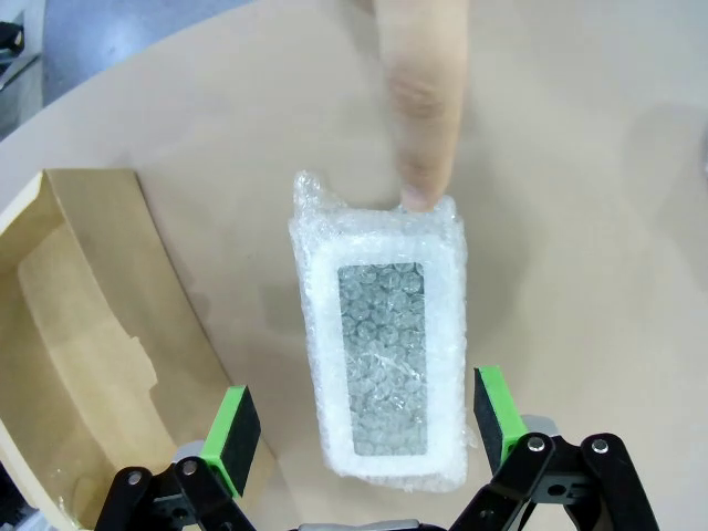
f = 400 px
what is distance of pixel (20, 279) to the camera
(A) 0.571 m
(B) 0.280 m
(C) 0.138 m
(B)
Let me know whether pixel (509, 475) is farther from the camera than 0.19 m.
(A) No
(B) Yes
(A)
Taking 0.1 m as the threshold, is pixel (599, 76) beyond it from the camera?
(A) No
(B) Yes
(B)
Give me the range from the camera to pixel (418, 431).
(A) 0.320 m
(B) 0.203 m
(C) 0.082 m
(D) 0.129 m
(B)
